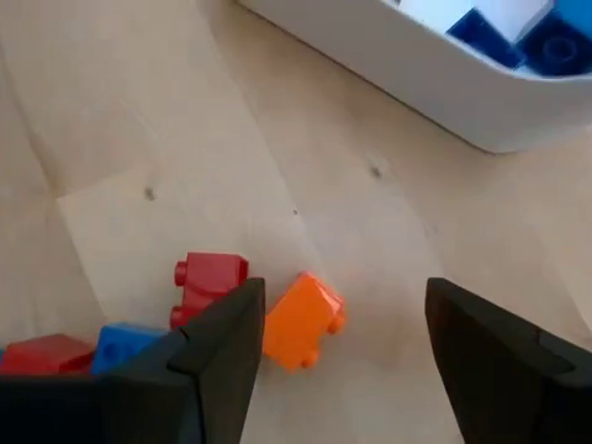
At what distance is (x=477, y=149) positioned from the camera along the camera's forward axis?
0.18 m

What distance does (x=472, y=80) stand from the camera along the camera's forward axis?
5.64 inches

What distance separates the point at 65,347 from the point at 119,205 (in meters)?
0.06

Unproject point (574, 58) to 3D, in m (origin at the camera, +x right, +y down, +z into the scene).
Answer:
(0.121, -0.071, 0.167)

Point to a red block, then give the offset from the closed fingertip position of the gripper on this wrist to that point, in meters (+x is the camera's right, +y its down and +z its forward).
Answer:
(207, 283), offset (-0.046, 0.003, 0.036)

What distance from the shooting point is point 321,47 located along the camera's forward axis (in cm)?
18.3

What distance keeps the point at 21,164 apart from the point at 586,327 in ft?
0.87

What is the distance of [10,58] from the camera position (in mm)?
189

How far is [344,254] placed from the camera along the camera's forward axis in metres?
0.18

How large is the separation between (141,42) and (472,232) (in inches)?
7.11

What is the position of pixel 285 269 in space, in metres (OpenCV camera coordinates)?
(-0.004, 0.021, 0.175)

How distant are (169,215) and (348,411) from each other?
115 mm

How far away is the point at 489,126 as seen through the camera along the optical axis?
0.16 m

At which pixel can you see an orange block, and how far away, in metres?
(300, 322), 0.143 metres

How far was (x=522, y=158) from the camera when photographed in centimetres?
18.5

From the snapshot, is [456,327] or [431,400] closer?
[456,327]

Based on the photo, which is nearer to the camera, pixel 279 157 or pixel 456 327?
pixel 456 327

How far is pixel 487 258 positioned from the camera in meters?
0.18
